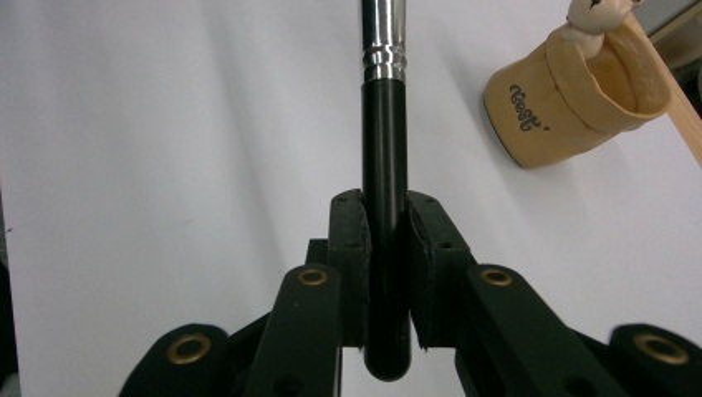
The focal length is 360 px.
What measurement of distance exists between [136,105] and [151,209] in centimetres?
6.0

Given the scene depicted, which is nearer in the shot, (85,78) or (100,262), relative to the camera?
(100,262)

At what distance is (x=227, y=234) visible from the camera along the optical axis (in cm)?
18.4

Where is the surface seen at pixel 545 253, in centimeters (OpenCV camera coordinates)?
(13.2, 3.8, 24.2)

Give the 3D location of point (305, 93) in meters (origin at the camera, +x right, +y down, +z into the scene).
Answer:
(-0.028, -0.066, 0.227)

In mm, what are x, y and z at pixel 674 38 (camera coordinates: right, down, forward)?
(1098, -541, 1212)

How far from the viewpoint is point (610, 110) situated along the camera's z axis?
19.5cm

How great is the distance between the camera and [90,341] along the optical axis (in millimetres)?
152

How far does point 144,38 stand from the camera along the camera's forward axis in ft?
0.678

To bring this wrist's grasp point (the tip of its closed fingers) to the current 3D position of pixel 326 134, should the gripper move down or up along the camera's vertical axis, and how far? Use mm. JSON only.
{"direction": "up", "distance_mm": 46}

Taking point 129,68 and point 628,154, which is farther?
point 628,154

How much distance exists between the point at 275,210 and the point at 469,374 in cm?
14.6

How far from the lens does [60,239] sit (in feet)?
0.529

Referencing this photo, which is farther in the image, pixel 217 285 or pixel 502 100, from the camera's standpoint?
pixel 502 100

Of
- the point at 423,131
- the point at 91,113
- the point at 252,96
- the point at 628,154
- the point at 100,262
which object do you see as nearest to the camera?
the point at 100,262

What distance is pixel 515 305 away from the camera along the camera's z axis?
62 mm

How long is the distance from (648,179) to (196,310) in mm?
357

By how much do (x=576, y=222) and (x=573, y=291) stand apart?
0.173 feet

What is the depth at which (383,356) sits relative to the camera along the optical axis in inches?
3.44

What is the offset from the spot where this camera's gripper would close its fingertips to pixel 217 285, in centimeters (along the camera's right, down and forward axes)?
(-7.3, 3.6, 6.2)

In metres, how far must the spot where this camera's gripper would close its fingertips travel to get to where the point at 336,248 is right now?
0.040

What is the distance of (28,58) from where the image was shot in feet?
0.602

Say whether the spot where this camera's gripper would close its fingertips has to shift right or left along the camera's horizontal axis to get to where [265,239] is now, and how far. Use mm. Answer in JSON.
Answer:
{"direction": "left", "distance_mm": 53}

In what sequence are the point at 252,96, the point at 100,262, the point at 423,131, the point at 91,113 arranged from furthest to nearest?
the point at 423,131, the point at 252,96, the point at 91,113, the point at 100,262

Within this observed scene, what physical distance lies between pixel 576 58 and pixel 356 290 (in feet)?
0.663

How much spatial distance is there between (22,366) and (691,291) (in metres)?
0.410

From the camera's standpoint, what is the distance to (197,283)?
172mm
